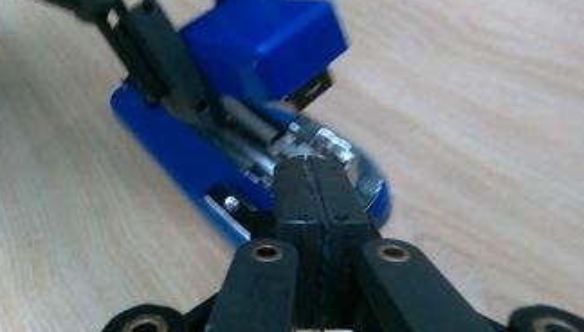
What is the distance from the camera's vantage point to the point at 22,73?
217 mm

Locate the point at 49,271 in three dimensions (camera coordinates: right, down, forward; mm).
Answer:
(-91, 40, 142)

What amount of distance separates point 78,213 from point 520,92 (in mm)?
199

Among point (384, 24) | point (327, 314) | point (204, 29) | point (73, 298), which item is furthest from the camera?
point (384, 24)

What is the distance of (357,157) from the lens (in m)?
0.140

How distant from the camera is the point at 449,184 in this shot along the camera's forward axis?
153 millimetres

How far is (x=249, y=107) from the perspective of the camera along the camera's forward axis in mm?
148

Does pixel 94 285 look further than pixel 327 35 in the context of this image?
Yes

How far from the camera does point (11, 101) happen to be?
0.203 metres

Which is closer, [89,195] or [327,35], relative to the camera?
[327,35]

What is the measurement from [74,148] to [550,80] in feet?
0.728

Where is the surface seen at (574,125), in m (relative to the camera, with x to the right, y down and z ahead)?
(0.116, -0.017, 0.167)

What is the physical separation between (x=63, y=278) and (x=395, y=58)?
177 millimetres

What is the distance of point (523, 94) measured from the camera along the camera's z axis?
0.179 m

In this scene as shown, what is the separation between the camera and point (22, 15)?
25.6 centimetres

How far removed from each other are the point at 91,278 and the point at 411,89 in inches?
6.21

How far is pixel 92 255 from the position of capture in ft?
0.477

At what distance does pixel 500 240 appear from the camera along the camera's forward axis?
0.454 ft

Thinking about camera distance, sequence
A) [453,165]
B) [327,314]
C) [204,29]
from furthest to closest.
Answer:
[453,165] > [204,29] > [327,314]

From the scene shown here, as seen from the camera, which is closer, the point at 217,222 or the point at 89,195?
the point at 217,222

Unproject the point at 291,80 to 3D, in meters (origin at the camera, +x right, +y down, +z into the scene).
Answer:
(0.000, -0.018, 0.081)

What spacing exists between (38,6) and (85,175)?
0.171m
